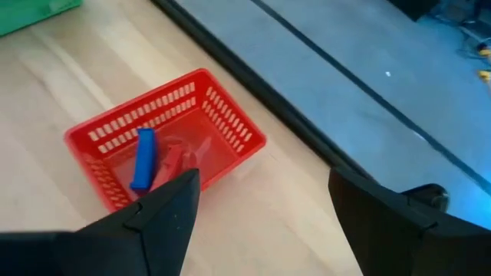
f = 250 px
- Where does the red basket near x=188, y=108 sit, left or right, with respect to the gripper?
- Easy: left.
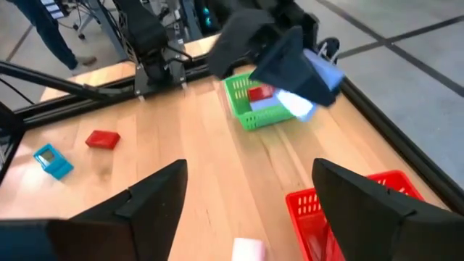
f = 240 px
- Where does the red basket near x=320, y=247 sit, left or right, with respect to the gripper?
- Easy: right.
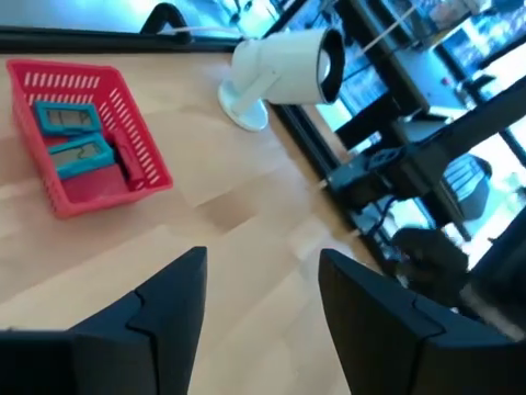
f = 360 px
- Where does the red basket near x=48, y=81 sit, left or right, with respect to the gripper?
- Easy: left.
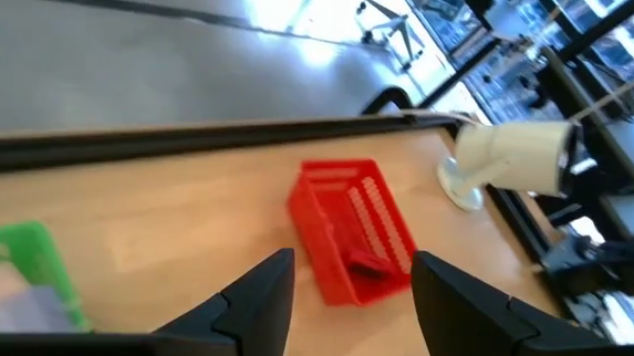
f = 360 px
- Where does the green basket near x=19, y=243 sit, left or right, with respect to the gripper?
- Easy: left.
